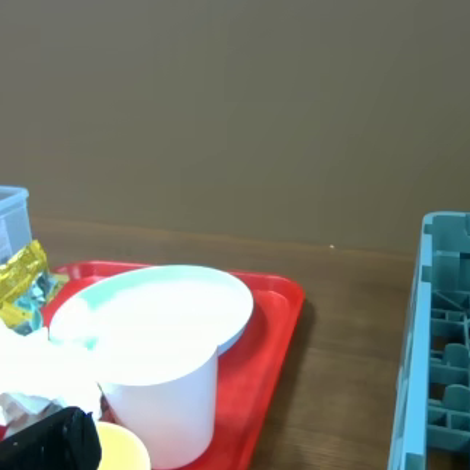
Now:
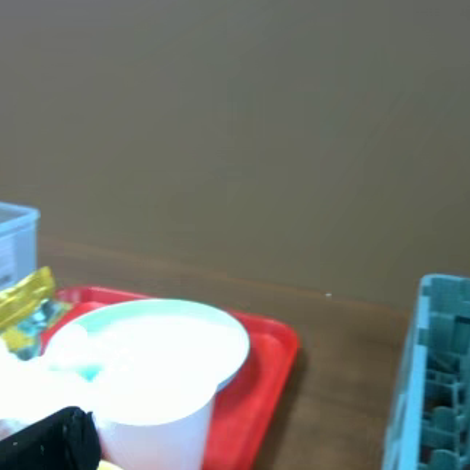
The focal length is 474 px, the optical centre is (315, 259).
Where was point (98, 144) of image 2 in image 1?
[80, 116]
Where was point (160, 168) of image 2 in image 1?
[147, 134]
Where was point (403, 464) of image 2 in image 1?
[412, 402]
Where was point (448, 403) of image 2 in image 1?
[460, 340]
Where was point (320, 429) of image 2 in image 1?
[332, 378]
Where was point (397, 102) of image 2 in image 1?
[383, 36]
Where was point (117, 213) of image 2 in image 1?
[109, 185]
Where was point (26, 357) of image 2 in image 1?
[26, 332]
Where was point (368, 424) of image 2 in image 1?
[380, 368]
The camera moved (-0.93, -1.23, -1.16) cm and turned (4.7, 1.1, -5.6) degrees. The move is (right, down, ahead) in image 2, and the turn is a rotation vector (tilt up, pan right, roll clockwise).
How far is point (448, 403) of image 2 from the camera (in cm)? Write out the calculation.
Same point in image 1: (460, 340)
Lens distortion: small
Without the rotation = (460, 340) rotated by (-4.7, -1.1, 5.6) degrees = (442, 394)
Parallax in y = 394 - 403 = -9 px, too small to triangulate
Estimated depth ≈ 44.9 cm
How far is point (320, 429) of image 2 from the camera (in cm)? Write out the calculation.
Same point in image 1: (332, 378)
Lens distortion: small
Without the rotation = (332, 378) rotated by (-4.7, -1.1, 5.6) degrees = (309, 421)
Parallax in x = 309 - 320 = -11 px
Pixels from centre = 309 - 315 = -6 px
Depth = (focal length · move right - pixels from centre · move ahead) / parallax = (474 · (-0.93) - (-6) · (-1.16)) / (-11) = (-440.82 - 6.96) / (-11) = -447.78 / (-11) = 40.7 cm
